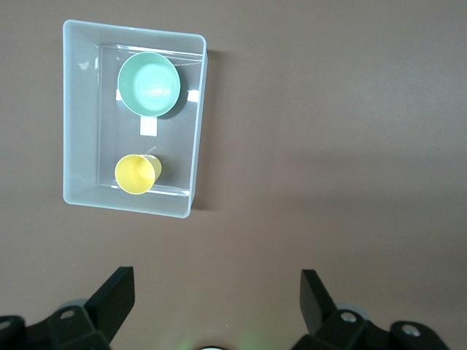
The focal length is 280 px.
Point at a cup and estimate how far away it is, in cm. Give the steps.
Location: (136, 170)
Endpoints: (138, 154), (138, 194)
Size in the image = 194 - 154 = 40 px
Actual size ≈ 7.9 cm
Depth = focal length × actual size / size in the image = 280 × 7.9 / 40 = 55.3 cm
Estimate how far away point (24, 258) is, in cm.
66.1
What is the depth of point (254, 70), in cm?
56.8
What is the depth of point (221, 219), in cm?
63.2
